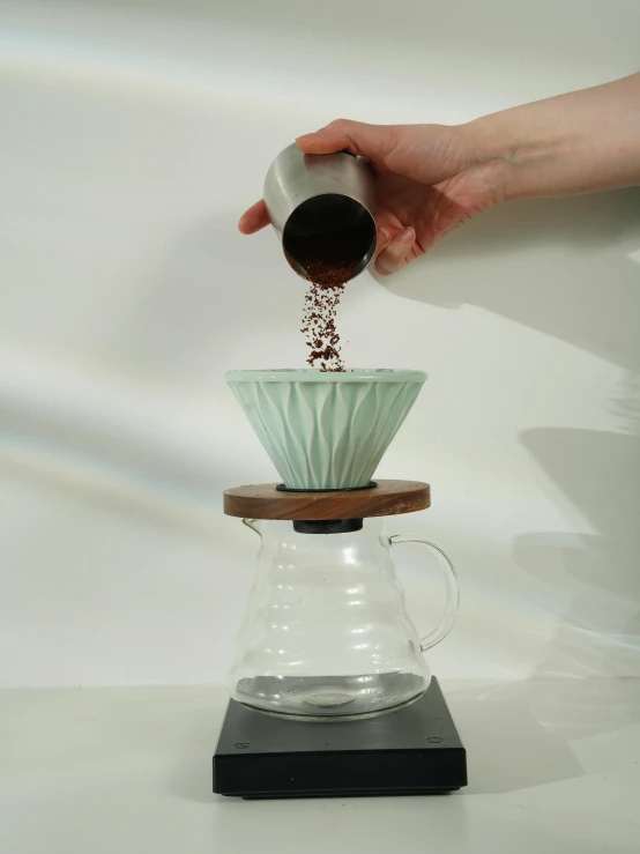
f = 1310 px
ok so the stainless steel cup and the black scale, which one is further away from the camera in this shot
Answer: stainless steel cup
Judging by the image, how wide do you think the glass carafe is in mm?
Answer: 126
What distance is there between the stainless steel cup at (x=322, y=208) and the glass carafe at (x=332, y=623) in mm?
Answer: 263
